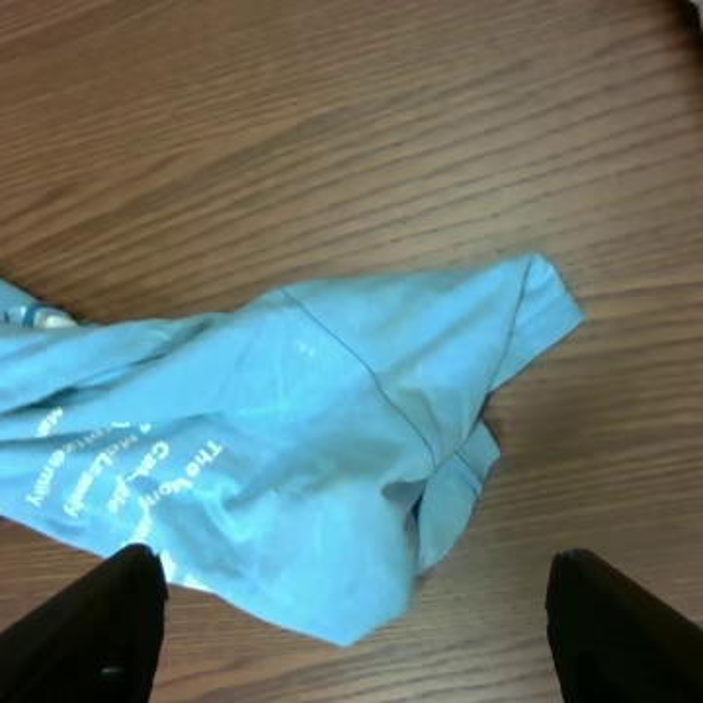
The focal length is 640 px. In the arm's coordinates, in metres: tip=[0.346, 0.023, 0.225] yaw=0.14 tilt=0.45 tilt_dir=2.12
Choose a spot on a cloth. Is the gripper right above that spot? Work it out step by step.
Cloth: at (256, 438)
Spot straight below the gripper: (440, 412)
Offset right in the picture ~ -0.092 m
Offset up in the picture ~ -0.015 m
Picture right, in the arm's axes = (cos(yaw), sin(yaw)) = (cos(0.14), sin(0.14)) = (0.990, 0.140)
Picture up, in the arm's axes = (-sin(yaw), cos(yaw)) = (-0.140, 0.990)
Move = offset right * picture right + offset up * picture up = -0.092 * (0.990, 0.140) + (-0.015) * (-0.140, 0.990) = (-0.089, -0.028) m
New position = tip + move = (0.346, 0.023) + (-0.089, -0.028) = (0.257, -0.005) m
Length of the move = sqrt((-0.089)**2 + (-0.028)**2) = 0.093 m
Lined up (within 0.02 m)? 0.093 >= 0.02, so no
